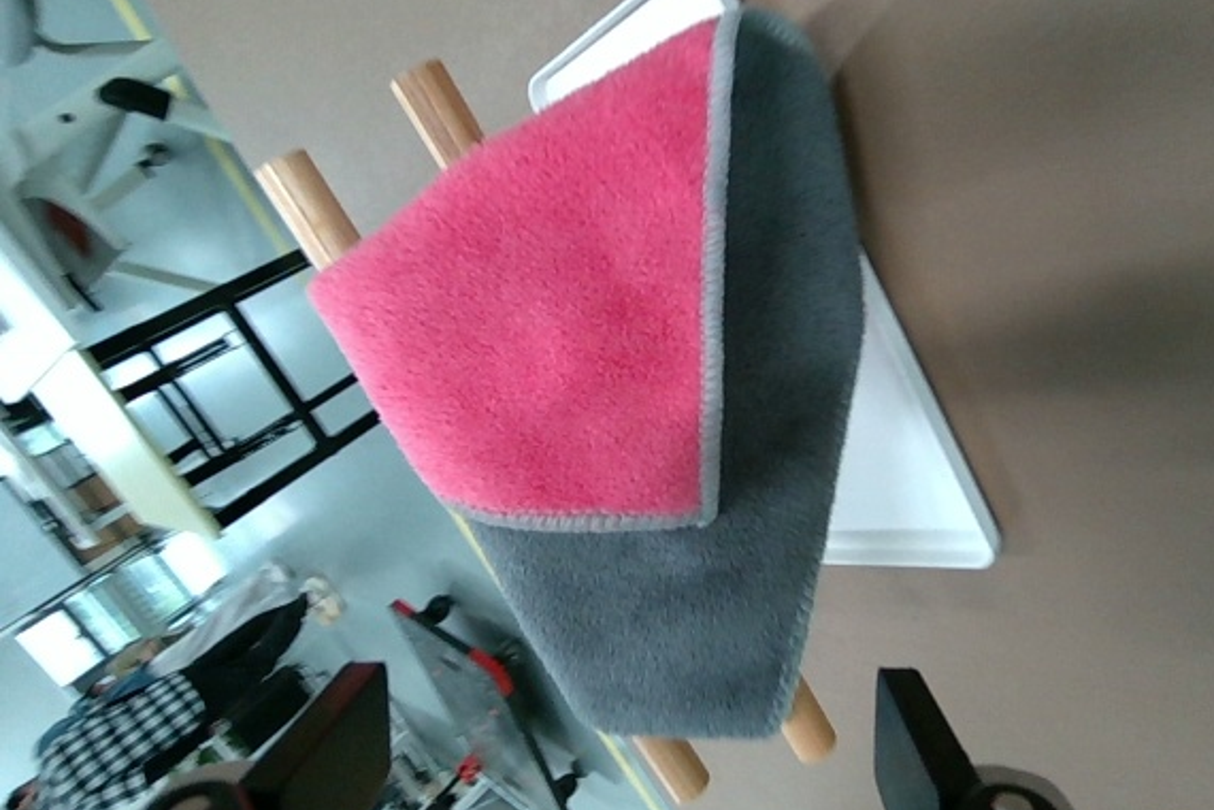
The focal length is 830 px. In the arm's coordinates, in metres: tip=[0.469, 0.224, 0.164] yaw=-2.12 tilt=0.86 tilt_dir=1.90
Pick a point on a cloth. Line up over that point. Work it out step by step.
Cloth: pixel (605, 361)
Going straight down, the gripper lands at: (962, 282)
Offset right in the image: about -0.060 m
Offset up in the image: about 0.011 m (as if seen from straight overhead; perspective puts the point's pixel below the landing spot)
Image right, in the arm's axes = (cos(yaw), sin(yaw)) = (cos(-2.12), sin(-2.12)) = (-0.522, -0.853)
Image up, in the arm's axes = (-sin(yaw), cos(yaw)) = (0.853, -0.522)
Move = offset right * image right + offset up * image up = -0.060 * (-0.522, -0.853) + 0.011 * (0.853, -0.522) = (0.041, 0.045) m
Target = tip + move = (0.469, 0.224) + (0.041, 0.045) = (0.510, 0.269) m
Distance to move = sqrt(0.041^2 + 0.045^2) = 0.061 m
Already lined up (within 0.02 m)? 0.061 >= 0.02, so no
